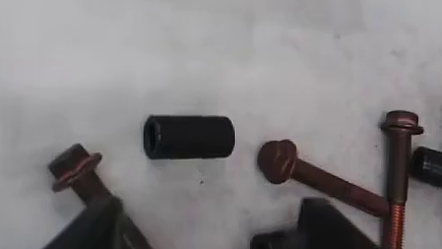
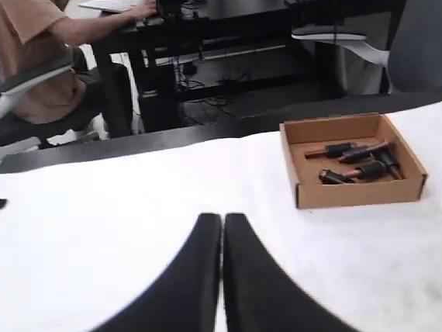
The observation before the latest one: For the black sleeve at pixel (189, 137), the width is 1.7 centimeters.
